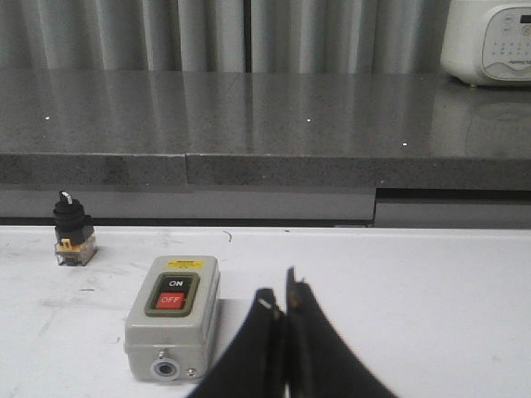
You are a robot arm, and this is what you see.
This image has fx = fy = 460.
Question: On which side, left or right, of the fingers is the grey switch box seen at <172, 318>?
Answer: Left

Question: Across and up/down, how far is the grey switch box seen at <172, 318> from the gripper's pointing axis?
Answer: Left: 7.7 cm, then down: 12.3 cm

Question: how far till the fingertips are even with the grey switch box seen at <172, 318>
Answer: 17.4 cm

